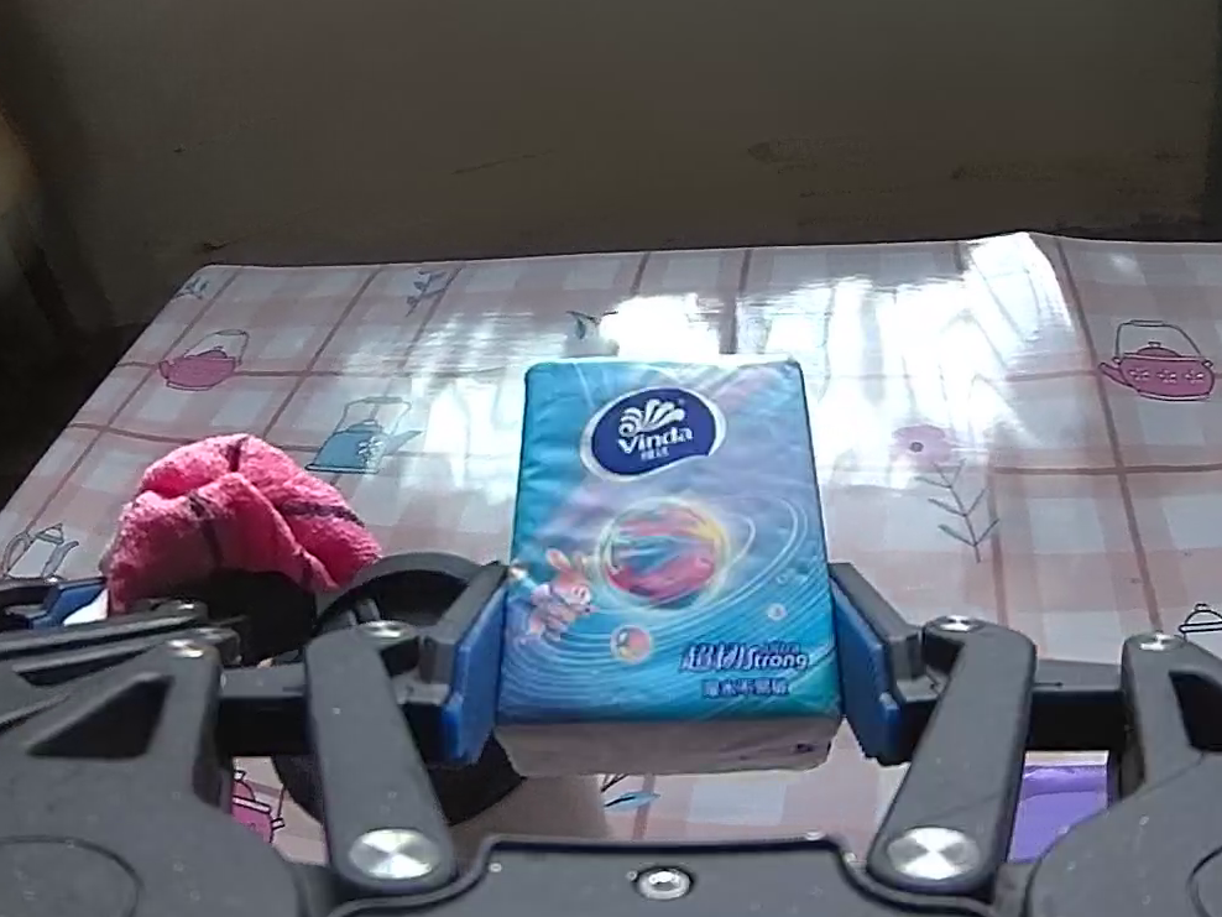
I'm wondering whether the blue Vinda tissue pack is less wide than 3 centimetres.
A) No
B) Yes
=> A) No
Range to the blue Vinda tissue pack?
A) 11.7 centimetres
B) 3.0 centimetres
C) 5.9 centimetres
D) 1.5 centimetres
=> A) 11.7 centimetres
